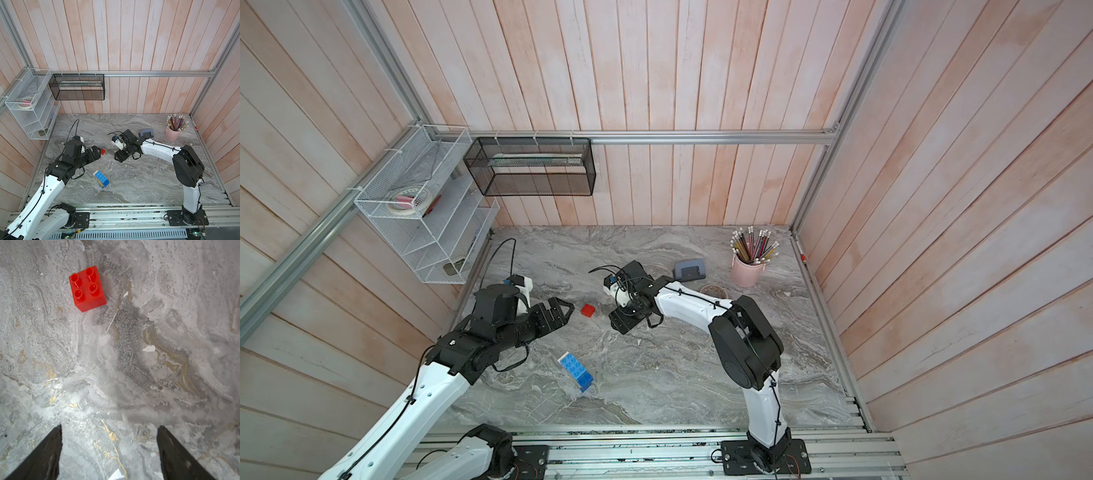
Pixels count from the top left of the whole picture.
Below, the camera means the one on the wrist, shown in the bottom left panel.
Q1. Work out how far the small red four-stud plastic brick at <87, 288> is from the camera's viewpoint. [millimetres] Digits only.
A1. 140

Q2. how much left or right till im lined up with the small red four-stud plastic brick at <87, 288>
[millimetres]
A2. 25 to the left

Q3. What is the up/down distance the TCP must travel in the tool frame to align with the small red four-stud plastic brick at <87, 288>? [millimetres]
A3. 86 up

